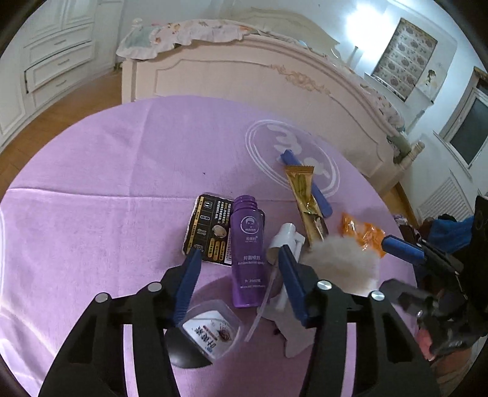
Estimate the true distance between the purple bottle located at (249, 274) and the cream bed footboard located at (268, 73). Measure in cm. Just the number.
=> 94.1
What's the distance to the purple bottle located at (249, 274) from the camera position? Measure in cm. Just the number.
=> 11.6
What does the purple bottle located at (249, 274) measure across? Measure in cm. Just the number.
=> 2.2
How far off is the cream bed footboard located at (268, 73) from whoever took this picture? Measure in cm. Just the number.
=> 75.0
